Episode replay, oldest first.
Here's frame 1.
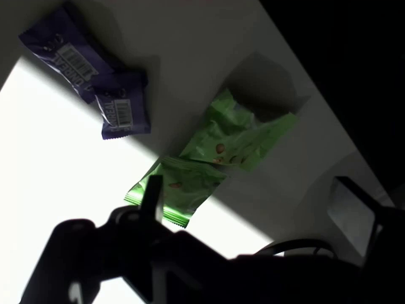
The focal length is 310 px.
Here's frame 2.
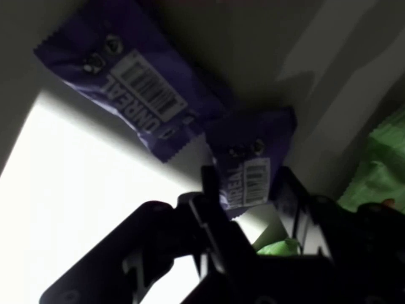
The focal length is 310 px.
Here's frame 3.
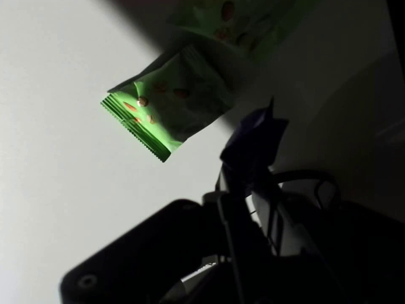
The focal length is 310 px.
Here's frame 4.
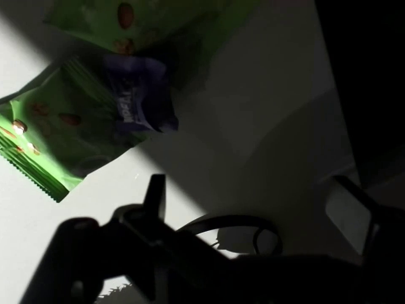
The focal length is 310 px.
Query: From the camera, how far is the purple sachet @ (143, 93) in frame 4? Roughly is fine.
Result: About 206 millimetres.
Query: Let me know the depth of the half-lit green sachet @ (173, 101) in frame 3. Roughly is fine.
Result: About 275 millimetres.
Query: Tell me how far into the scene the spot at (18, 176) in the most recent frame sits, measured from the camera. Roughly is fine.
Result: About 262 millimetres.
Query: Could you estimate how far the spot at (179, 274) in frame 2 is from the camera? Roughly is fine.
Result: About 219 millimetres.
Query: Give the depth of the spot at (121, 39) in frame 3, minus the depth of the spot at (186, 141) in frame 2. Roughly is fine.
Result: 103 millimetres.
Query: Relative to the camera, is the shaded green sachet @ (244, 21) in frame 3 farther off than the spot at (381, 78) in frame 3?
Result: No.
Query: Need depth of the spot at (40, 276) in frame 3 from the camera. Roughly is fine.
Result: About 517 millimetres.
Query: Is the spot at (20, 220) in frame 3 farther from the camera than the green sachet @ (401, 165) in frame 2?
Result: Yes.
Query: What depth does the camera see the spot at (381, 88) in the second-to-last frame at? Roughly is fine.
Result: About 348 millimetres.
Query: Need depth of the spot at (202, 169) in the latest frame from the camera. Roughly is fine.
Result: About 311 millimetres.
